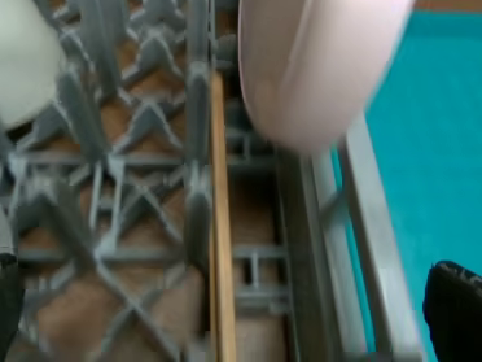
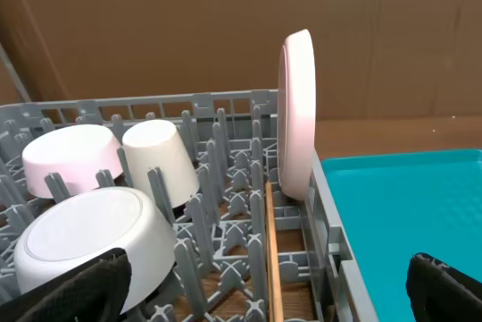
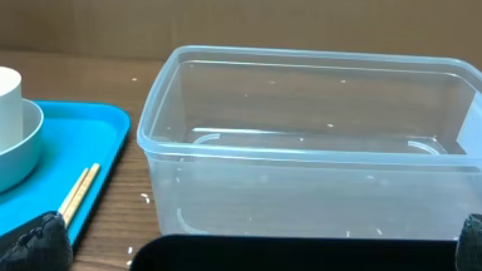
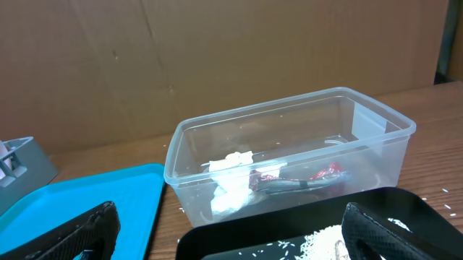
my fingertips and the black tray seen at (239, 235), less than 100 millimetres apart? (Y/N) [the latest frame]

N.

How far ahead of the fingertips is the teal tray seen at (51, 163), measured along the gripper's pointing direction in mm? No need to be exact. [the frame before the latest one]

That'd be 252 millimetres.

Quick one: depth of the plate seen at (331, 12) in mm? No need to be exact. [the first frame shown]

It's about 115 millimetres away.

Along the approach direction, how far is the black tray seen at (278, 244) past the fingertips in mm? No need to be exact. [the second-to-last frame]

130 millimetres forward.

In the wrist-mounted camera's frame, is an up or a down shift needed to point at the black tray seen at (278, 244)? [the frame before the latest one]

Should be down.

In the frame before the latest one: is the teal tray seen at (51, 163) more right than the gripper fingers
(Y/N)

N.

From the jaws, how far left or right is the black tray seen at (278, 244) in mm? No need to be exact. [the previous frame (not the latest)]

Estimate: 10 millimetres to the right.

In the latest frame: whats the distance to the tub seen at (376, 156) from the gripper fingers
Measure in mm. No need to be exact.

About 258 millimetres from the tub seen at (376, 156).

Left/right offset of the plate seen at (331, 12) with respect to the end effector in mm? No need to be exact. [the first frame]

Should be 29 millimetres to the right.

